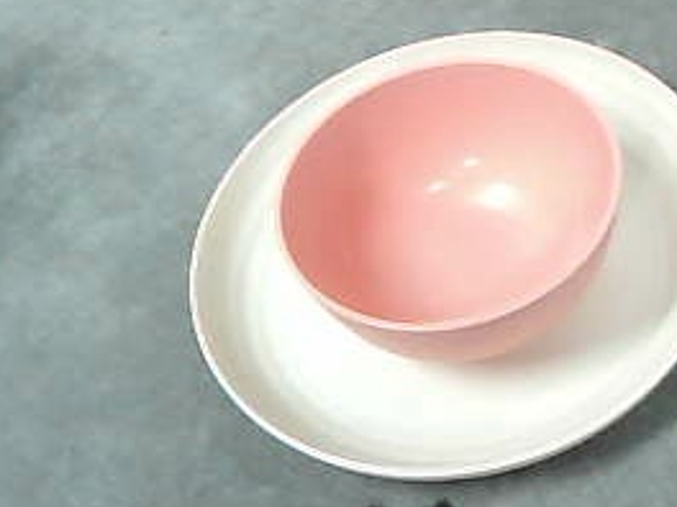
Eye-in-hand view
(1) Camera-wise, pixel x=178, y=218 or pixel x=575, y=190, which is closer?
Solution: pixel x=575, y=190
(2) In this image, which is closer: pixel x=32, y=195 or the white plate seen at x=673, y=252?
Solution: white plate seen at x=673, y=252
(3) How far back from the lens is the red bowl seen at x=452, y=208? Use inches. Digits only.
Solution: 17.2
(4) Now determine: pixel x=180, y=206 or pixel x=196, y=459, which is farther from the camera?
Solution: pixel x=180, y=206
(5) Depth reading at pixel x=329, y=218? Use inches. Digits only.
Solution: 16.6
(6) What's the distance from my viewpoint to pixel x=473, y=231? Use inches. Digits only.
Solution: 16.9
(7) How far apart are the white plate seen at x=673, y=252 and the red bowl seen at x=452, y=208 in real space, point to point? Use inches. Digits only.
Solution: 3.3
